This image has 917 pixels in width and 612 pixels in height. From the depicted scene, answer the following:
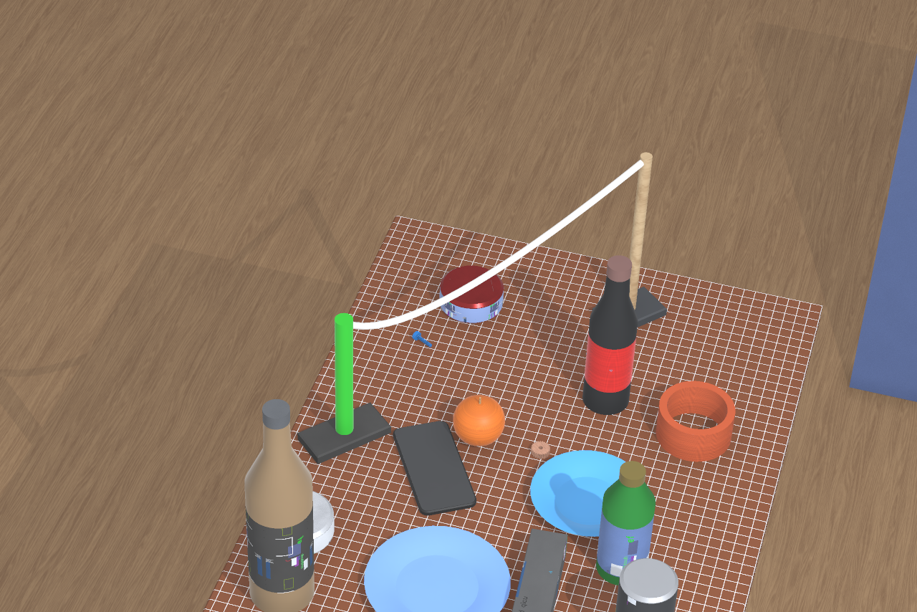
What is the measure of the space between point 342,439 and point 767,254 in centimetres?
186.9

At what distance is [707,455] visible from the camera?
9.360ft

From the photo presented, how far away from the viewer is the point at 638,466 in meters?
2.620

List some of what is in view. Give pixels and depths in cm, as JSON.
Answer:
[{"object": "can", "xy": [475, 299], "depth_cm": 301.6}, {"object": "gear", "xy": [540, 449], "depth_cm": 285.4}]

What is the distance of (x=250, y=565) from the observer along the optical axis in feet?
8.621

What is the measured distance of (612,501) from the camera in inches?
103.57

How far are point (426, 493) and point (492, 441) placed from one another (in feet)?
0.375

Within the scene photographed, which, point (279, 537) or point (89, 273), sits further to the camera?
point (89, 273)

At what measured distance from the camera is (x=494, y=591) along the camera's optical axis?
2676 mm

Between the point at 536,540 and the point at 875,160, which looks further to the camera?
the point at 875,160

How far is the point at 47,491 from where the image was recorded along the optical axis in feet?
13.137

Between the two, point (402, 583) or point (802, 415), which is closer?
point (402, 583)

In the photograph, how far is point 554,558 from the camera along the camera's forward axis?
2679 mm

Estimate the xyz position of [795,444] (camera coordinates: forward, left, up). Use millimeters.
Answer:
(4146, -612, -252)

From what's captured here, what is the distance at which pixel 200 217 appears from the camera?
4.565 meters

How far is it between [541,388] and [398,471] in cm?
23.7

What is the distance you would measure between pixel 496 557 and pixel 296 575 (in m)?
0.249

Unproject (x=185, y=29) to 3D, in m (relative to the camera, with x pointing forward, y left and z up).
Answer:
(5.037, 0.601, 0.611)
